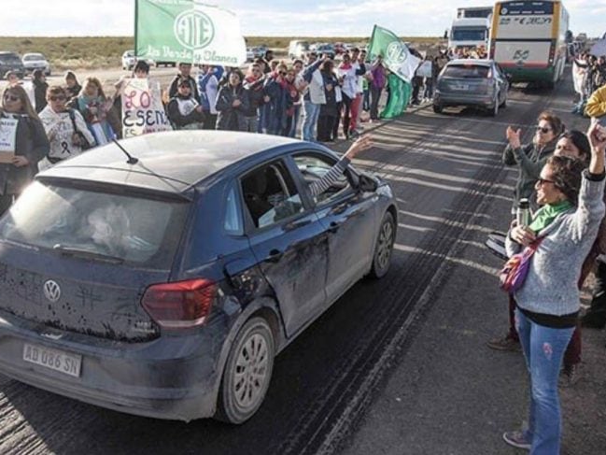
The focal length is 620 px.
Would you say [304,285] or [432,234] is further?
[432,234]

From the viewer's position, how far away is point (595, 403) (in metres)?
4.28

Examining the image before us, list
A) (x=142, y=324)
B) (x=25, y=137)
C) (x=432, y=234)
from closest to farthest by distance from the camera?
1. (x=142, y=324)
2. (x=25, y=137)
3. (x=432, y=234)

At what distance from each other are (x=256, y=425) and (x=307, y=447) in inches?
15.1

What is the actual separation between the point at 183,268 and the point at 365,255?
2.61m

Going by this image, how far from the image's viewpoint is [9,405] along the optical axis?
3.93m

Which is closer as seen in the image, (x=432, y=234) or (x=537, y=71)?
(x=432, y=234)

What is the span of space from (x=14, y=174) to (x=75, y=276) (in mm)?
2986

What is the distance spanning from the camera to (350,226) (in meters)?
5.17

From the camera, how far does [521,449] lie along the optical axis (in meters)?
3.73

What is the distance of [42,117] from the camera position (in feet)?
21.1

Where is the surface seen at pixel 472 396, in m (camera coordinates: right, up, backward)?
(1.16, -1.16, -4.29)

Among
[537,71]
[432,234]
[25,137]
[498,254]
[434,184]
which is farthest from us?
[537,71]

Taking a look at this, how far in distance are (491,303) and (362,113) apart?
548 inches

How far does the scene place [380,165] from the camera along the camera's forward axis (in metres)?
11.8

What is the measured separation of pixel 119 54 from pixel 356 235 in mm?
74488

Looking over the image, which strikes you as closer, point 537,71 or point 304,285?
point 304,285

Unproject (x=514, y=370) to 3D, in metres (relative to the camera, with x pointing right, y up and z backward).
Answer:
(1.57, -1.07, -4.67)

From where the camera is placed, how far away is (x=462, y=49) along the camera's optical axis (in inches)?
1370

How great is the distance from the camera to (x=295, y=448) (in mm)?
3631

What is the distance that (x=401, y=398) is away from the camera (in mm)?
4222

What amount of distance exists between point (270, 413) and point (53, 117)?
421 centimetres

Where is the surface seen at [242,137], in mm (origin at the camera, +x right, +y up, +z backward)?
(-471, 695, -4781)
